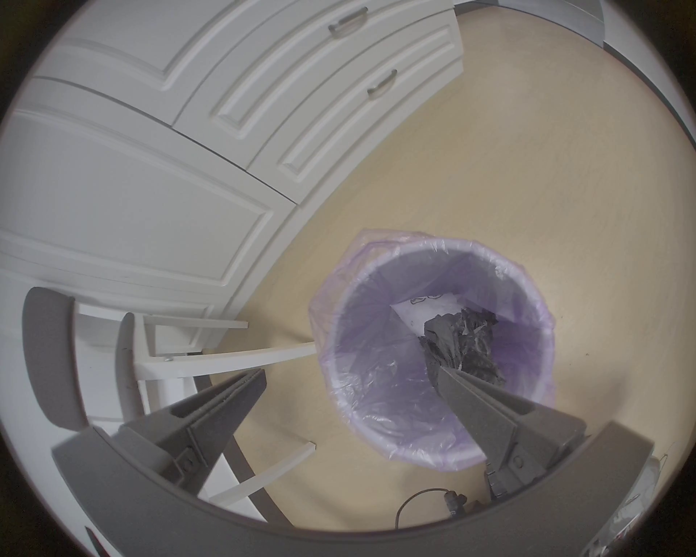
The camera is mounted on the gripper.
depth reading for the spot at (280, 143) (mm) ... 350
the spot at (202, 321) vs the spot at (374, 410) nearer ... spot at (374, 410)
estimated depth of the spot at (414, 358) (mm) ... 232
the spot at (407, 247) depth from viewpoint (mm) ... 185
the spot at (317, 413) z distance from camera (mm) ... 466
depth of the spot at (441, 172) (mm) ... 406
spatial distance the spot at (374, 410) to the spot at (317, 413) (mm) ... 380
